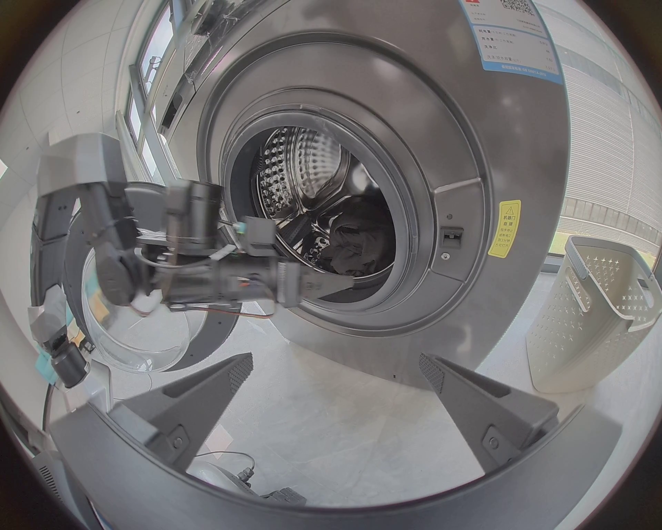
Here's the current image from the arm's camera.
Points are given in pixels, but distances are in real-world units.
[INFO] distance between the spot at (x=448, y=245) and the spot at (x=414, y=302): 96 mm
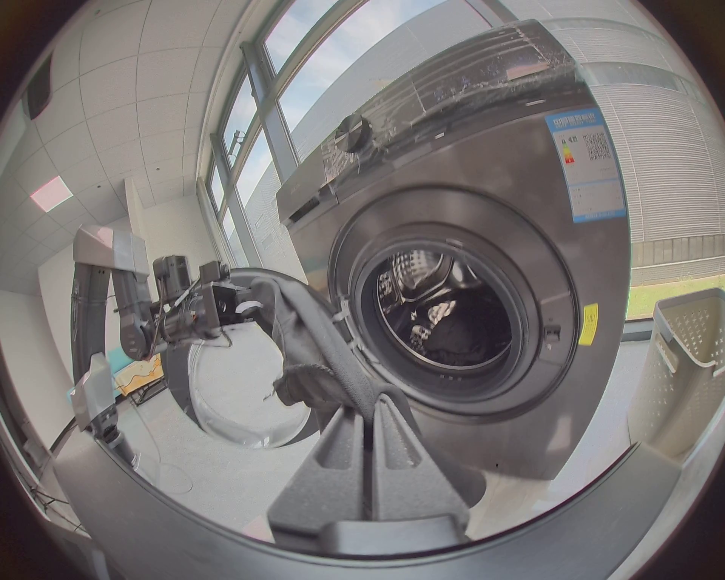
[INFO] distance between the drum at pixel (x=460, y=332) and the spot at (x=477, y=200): 351 mm
